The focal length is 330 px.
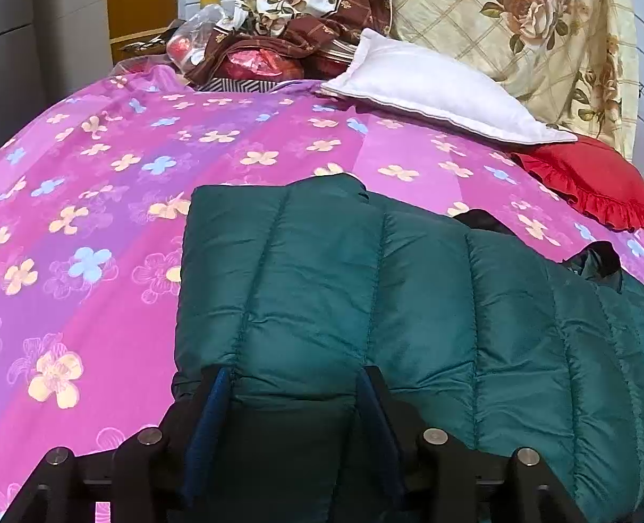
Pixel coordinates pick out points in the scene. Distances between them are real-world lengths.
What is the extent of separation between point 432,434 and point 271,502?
0.054 metres

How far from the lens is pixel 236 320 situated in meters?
0.114

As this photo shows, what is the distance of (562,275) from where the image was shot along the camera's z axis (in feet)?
0.504

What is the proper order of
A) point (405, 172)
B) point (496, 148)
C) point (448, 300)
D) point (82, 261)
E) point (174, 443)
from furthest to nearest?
point (496, 148) > point (405, 172) > point (82, 261) > point (448, 300) > point (174, 443)

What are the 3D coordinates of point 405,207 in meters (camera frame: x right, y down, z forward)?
(0.050, -0.032, 0.187)

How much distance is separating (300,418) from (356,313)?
0.147 ft

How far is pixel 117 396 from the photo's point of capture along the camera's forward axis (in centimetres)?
12.9

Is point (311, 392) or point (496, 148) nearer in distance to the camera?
point (311, 392)

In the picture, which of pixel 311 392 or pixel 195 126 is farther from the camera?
pixel 195 126

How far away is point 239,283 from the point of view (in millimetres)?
124

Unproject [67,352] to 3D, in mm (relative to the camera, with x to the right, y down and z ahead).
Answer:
(-145, 50, 140)

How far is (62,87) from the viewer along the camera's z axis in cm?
102.2

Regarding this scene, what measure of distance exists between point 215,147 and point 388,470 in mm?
352

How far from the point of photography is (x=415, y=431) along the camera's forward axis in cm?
7.5

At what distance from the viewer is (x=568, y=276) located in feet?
0.509

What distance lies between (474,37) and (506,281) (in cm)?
81.9

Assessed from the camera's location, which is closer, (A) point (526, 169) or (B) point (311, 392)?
(B) point (311, 392)

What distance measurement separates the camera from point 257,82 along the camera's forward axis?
2.047ft

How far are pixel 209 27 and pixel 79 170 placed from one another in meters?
0.577

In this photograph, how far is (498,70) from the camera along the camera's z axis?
63.1 cm

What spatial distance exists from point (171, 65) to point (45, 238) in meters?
0.669

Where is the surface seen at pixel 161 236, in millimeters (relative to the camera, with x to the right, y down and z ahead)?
(-117, -20, 220)

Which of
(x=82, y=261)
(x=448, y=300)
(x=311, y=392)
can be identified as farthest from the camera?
(x=82, y=261)
